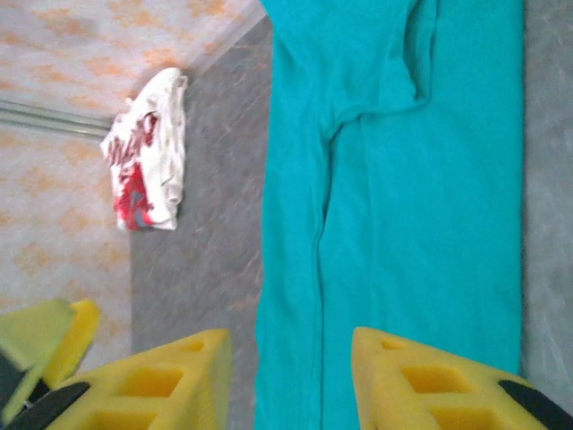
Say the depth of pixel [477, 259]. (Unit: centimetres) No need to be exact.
Estimated at 20 centimetres.
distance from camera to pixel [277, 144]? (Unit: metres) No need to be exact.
About 0.34 metres.
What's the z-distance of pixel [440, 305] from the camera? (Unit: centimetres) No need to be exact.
Its depth is about 21 centimetres.
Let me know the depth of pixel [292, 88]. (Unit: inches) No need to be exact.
Roughly 13 inches.
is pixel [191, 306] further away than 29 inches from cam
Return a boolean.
False
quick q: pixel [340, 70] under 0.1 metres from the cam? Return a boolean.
False
